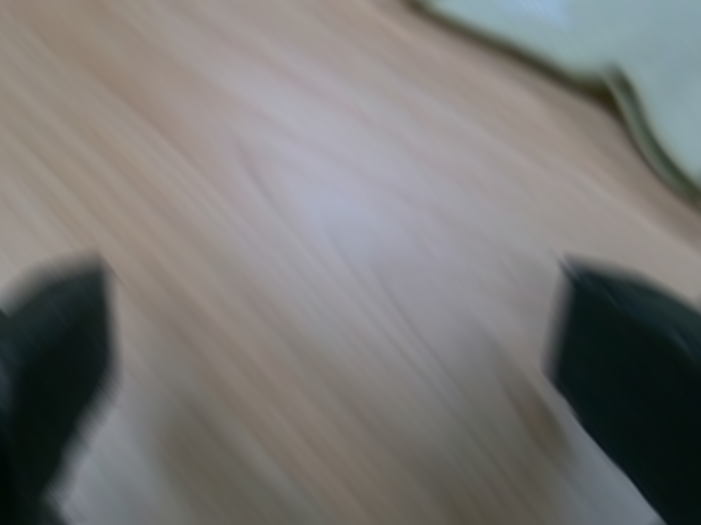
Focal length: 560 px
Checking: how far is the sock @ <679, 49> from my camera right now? 142 mm
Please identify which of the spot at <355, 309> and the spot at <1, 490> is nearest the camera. The spot at <1, 490>
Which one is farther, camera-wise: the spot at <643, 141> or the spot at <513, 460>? The spot at <643, 141>
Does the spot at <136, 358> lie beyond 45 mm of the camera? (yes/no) Yes
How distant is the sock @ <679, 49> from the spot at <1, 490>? 163 mm
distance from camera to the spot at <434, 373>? 113 mm
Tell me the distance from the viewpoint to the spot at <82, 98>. 148 mm
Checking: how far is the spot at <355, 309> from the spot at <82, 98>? 99 mm
